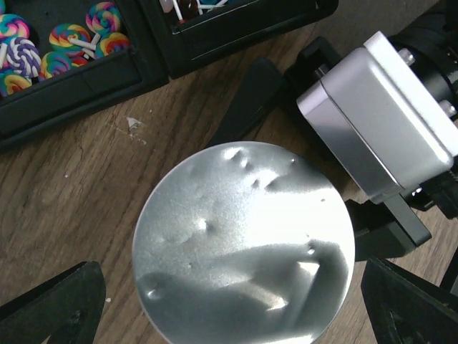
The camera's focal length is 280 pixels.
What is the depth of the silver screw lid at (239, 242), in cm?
10.2
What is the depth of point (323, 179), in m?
0.105
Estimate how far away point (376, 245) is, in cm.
14.1
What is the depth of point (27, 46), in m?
0.180
